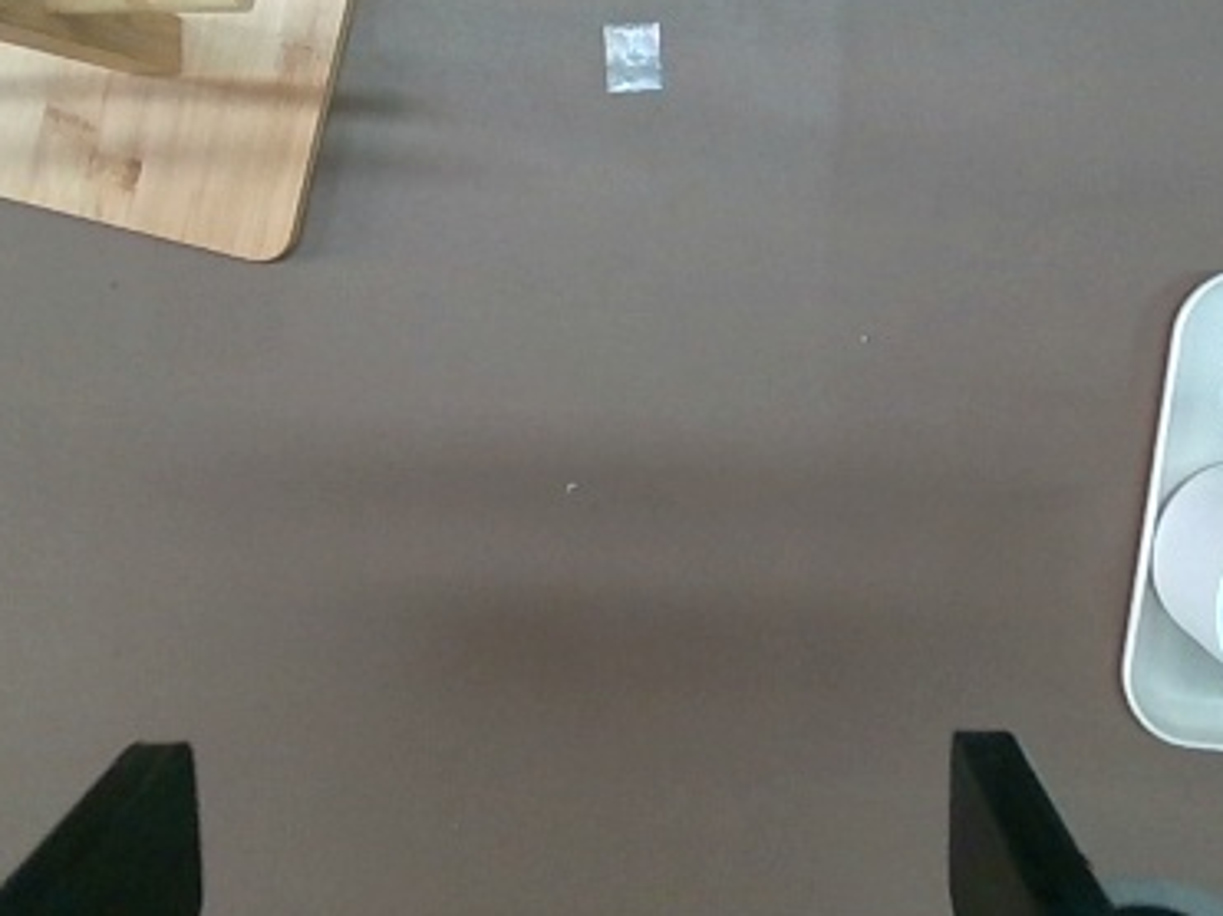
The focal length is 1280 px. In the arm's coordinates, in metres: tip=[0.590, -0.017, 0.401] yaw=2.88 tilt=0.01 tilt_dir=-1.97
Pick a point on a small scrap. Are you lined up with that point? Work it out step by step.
Small scrap: pixel (637, 57)
Going straight down, the gripper lands at: (639, 356)
Offset right in the picture ≈ 0.002 m
Offset up in the picture ≈ 0.132 m
Picture right, in the arm's axes = (cos(yaw), sin(yaw)) = (cos(2.88), sin(2.88)) = (-0.966, 0.259)
Picture up, in the arm's axes = (-sin(yaw), cos(yaw)) = (-0.259, -0.966)
Move = offset right · picture right + offset up · picture up = 0.002 · (-0.966, 0.259) + 0.132 · (-0.259, -0.966) = (-0.036, -0.127) m
Target = tip + move = (0.590, -0.017) + (-0.036, -0.127) = (0.554, -0.144) m
Distance to move = √((-0.036)² + (-0.127)²) = 0.132 m
Lined up (within 0.02 m)? 0.132 ≥ 0.02, so no
